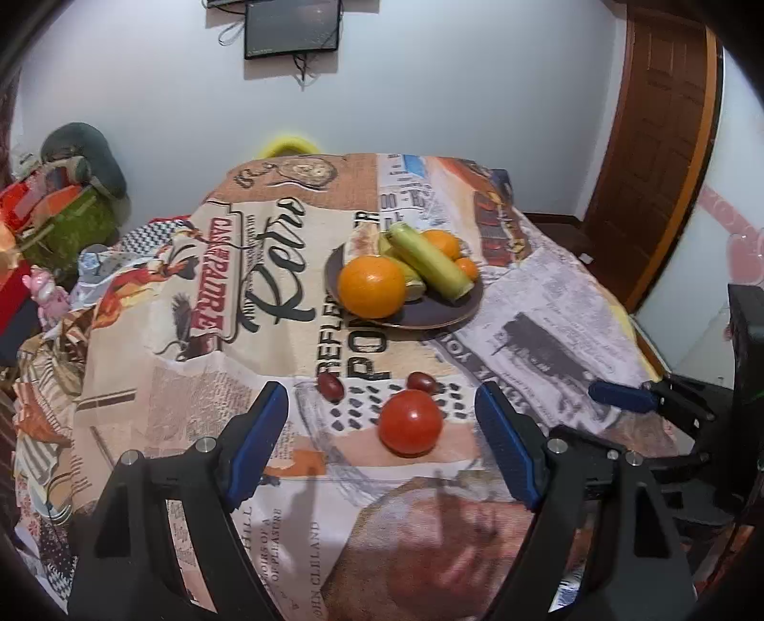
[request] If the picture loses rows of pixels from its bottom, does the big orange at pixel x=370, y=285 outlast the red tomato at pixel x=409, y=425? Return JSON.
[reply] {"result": "yes"}
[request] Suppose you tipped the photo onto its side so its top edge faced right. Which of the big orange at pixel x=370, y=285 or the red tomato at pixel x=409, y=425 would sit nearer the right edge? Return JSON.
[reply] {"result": "the big orange"}
